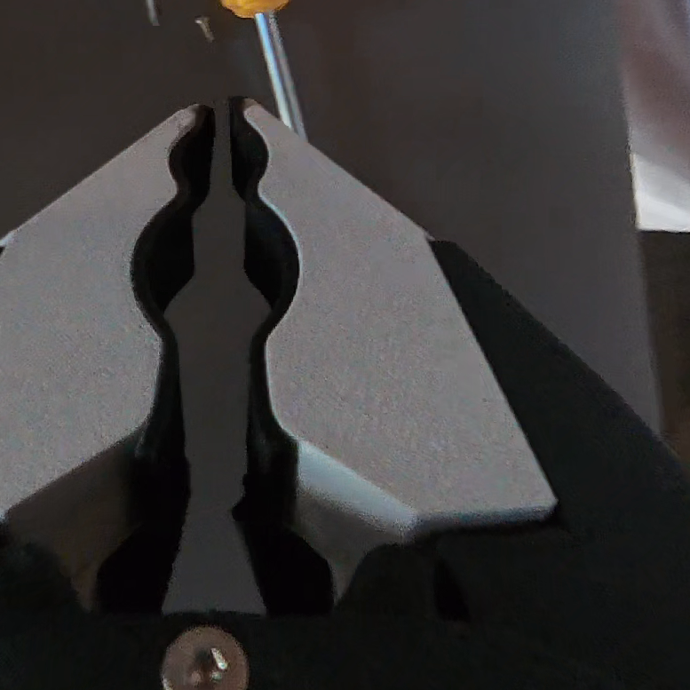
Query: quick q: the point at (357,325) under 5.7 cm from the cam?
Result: no
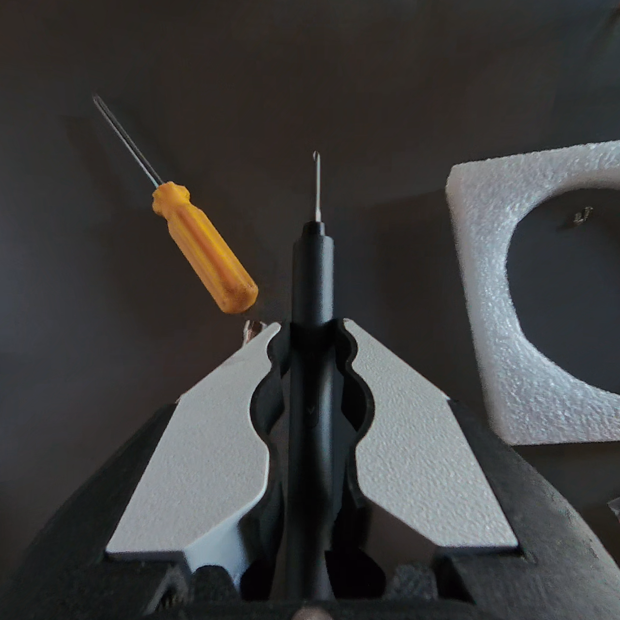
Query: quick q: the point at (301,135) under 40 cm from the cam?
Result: yes
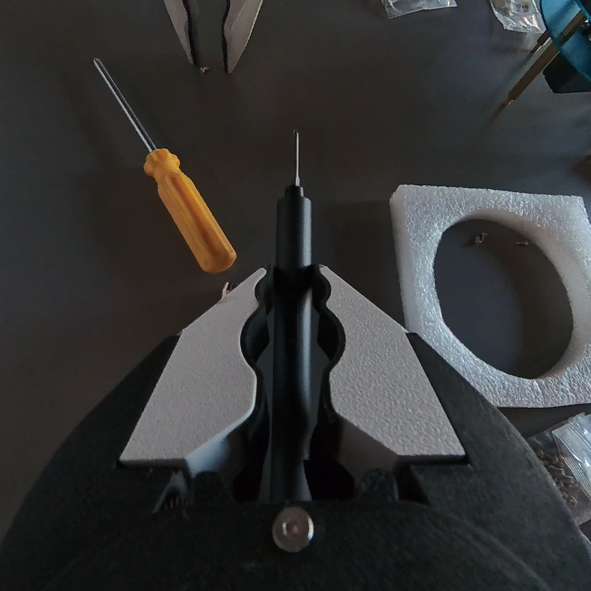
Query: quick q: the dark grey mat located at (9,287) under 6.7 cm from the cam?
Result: no
